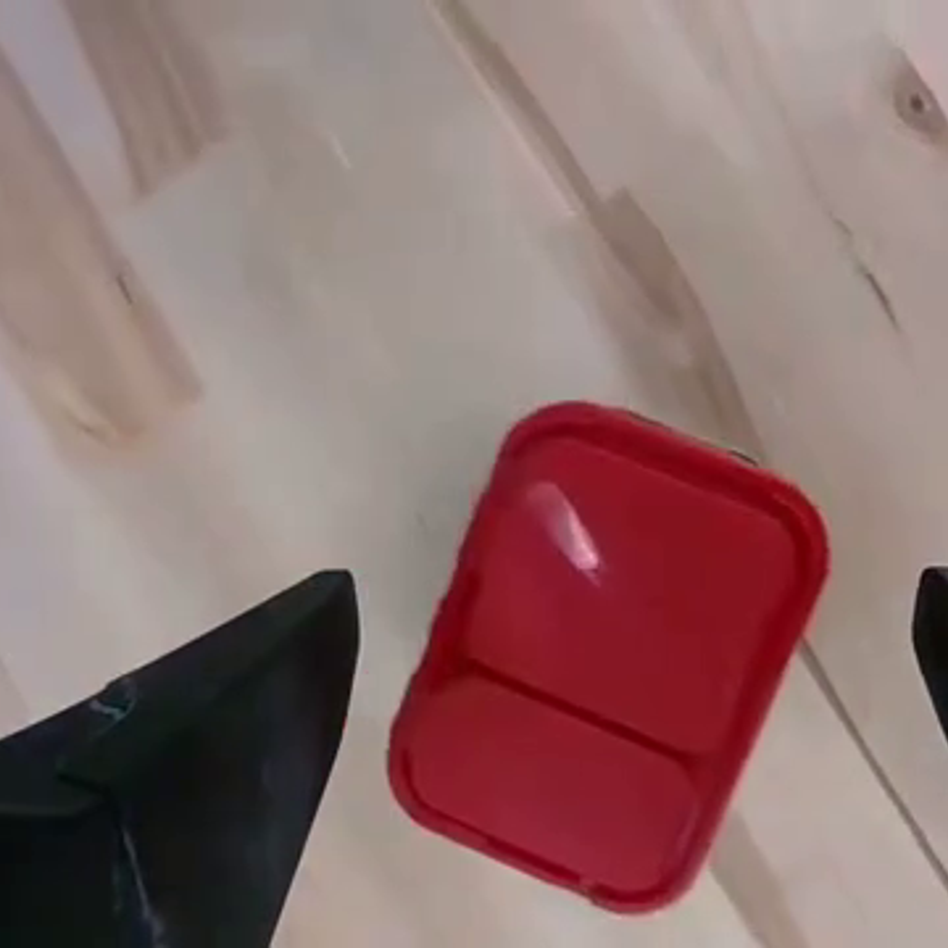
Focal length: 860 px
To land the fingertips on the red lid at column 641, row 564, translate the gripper 0.2 cm to the left, 0.4 cm up and 0.7 cm forward.
